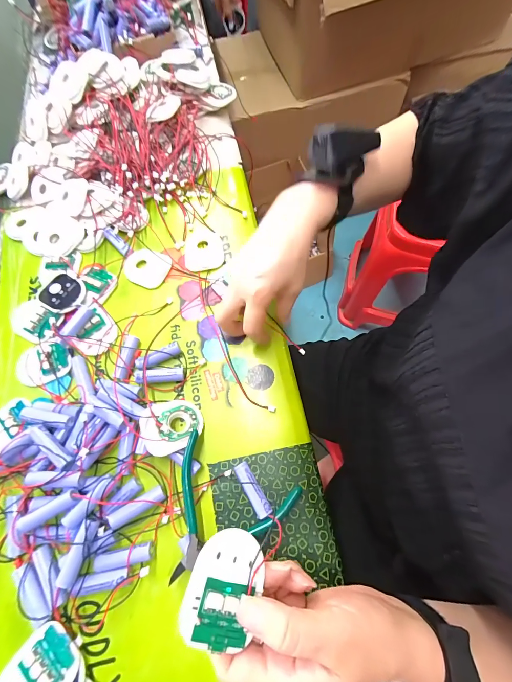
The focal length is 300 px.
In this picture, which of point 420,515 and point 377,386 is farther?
point 377,386

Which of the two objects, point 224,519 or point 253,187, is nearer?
point 224,519

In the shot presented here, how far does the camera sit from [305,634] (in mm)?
162

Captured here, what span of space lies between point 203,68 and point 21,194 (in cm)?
32.5

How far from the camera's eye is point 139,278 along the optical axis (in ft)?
1.220

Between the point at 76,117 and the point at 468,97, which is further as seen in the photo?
the point at 76,117

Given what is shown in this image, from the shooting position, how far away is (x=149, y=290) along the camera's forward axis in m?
0.369

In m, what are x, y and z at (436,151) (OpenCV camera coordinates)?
(0.162, -0.170, 0.270)

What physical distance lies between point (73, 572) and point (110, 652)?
7.3 cm

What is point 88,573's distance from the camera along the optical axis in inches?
10.41

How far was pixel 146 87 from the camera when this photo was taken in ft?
1.477

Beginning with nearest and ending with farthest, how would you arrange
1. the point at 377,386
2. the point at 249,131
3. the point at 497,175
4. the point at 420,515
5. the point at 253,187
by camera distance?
the point at 497,175 < the point at 420,515 < the point at 377,386 < the point at 249,131 < the point at 253,187

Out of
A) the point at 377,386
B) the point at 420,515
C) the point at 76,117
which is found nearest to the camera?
the point at 420,515

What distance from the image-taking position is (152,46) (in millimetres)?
464

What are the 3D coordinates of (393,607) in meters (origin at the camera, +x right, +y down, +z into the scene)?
(0.090, 0.174, 0.196)

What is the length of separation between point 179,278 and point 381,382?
0.867ft

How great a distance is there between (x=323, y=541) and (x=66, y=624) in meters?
0.227

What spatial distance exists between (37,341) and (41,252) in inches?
4.90

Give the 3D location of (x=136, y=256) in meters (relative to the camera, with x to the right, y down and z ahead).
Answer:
(-0.150, -0.106, 0.377)

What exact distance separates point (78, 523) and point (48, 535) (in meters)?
0.032

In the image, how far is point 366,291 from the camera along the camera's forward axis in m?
0.945

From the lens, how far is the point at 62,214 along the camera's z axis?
390 mm

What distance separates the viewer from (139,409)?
30.6 centimetres
